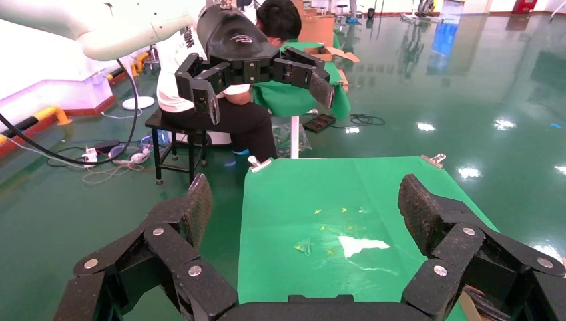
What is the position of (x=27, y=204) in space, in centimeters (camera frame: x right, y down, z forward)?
(-162.1, 25.8, 181.1)

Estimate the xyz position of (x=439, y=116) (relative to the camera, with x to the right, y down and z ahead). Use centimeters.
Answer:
(150.7, -45.9, 282.5)

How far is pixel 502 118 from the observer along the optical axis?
2747mm

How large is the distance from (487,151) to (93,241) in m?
2.809

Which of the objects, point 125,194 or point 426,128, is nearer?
point 125,194

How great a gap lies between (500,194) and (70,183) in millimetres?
2882

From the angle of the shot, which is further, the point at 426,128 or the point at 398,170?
the point at 426,128

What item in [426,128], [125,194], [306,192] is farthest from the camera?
[426,128]

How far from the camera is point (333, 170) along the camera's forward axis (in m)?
0.885

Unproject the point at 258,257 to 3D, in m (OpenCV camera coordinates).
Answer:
(-0.056, 0.200, 0.620)

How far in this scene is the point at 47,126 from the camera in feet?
8.213

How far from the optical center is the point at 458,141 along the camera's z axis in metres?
2.434

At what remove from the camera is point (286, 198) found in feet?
2.546

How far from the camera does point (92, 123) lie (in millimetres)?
2631

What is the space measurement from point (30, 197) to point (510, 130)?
3759 mm

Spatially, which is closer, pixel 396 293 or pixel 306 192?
pixel 396 293

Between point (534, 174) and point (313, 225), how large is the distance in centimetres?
215.8

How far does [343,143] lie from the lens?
2477 millimetres

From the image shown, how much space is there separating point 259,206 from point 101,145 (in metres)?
2.041

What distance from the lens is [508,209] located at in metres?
1.753

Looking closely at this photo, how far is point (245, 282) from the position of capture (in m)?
0.572

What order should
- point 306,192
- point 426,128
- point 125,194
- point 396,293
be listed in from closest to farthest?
point 396,293
point 306,192
point 125,194
point 426,128

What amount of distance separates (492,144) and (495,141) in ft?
0.186
